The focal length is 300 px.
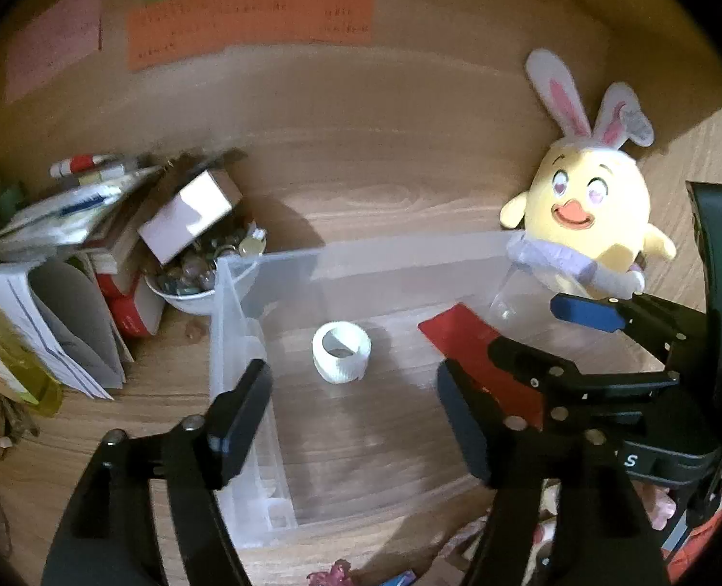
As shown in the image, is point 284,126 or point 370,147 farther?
point 370,147

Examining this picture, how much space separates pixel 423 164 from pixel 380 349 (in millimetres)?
187

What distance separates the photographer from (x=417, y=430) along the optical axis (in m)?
0.182

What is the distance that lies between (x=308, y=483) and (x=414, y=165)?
0.938ft

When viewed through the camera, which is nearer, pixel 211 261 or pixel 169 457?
pixel 169 457

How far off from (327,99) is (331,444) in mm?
264

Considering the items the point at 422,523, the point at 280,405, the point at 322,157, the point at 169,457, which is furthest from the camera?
the point at 322,157

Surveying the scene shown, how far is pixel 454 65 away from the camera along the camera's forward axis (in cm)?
20.4

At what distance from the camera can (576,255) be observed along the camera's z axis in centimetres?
21.5

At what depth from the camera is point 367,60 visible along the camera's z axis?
192 millimetres

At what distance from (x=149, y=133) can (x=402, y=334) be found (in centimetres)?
28.3

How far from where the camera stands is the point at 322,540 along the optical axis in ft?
0.412

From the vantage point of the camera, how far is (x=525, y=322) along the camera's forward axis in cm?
25.5

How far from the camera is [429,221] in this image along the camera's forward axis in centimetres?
32.5

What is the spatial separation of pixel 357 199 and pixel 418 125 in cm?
9.7

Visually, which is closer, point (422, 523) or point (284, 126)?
point (422, 523)

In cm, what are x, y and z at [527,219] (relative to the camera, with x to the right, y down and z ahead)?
(19.1, -8.3, 29.2)

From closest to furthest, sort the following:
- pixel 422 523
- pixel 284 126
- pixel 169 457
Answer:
pixel 169 457 < pixel 422 523 < pixel 284 126

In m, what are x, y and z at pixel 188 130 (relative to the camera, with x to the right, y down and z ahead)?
(-0.146, -0.139, 0.192)

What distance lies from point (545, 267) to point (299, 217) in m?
0.241

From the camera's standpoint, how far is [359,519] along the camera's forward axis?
0.083m

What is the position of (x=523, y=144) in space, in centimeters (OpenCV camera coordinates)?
(19.1, -17.2, 27.6)

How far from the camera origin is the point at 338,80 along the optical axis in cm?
20.0
